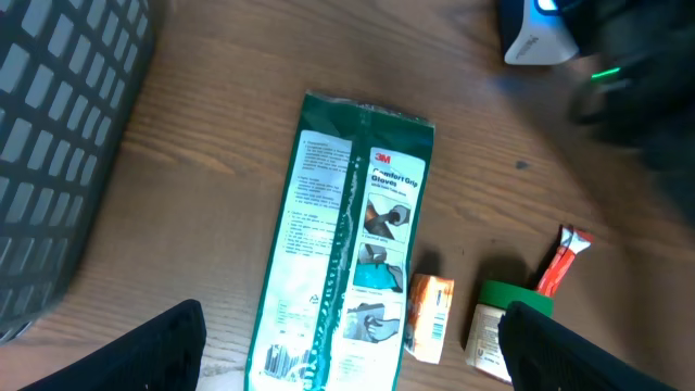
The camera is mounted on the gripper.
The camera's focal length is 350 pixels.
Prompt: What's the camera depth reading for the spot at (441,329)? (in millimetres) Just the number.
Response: 317

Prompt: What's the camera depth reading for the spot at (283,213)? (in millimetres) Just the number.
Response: 326

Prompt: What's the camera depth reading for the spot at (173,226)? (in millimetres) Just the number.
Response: 351

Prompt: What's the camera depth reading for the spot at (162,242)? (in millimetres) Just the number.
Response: 347

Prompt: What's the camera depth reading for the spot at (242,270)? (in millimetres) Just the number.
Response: 353

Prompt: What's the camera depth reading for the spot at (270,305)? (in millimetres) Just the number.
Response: 311

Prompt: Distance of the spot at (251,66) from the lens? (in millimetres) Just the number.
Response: 387

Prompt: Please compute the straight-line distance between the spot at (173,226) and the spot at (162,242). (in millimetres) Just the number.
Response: 19

